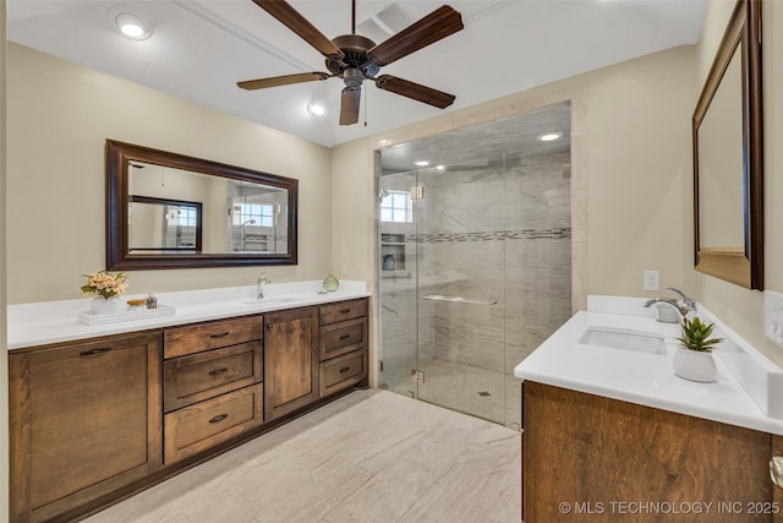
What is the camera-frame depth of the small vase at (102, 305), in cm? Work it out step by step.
Opposite edges: (89, 305), (118, 305)
Real span across the view: about 16.2 cm
Span in the image = 118 - 89 = 29 px
Focal length: about 350 px
Depth = focal length * real span / span in the image = 350 * 16.2 / 29 = 195.5 cm
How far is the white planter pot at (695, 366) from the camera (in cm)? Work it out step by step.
Opposite edges: (672, 364), (716, 364)
Real span across the view: about 13.4 cm
Span in the image = 716 - 672 = 44 px
Depth = focal length * real span / span in the image = 350 * 13.4 / 44 = 106.6 cm
